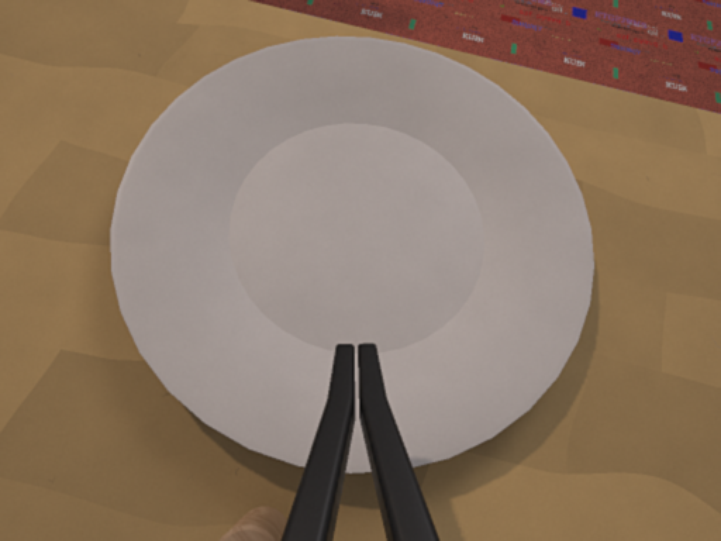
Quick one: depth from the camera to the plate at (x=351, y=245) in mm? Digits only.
228
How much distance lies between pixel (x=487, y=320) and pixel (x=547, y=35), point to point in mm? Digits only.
1611
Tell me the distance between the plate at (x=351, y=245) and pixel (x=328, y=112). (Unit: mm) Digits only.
87
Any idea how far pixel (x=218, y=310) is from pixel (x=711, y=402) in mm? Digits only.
249
